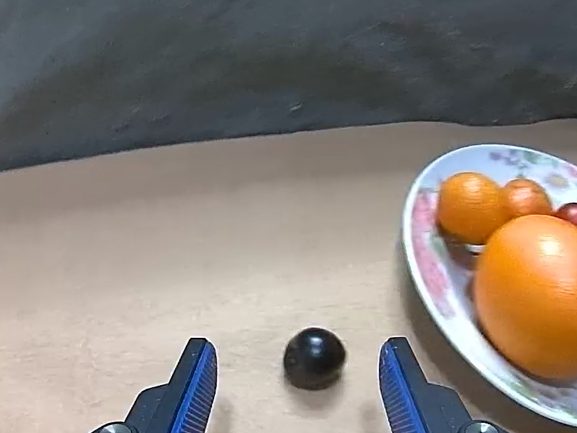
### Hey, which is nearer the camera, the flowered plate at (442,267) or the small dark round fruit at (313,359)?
The small dark round fruit

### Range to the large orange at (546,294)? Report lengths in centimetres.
14.8 cm

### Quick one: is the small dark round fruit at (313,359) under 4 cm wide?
Yes

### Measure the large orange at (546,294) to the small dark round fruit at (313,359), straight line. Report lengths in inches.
3.6 in

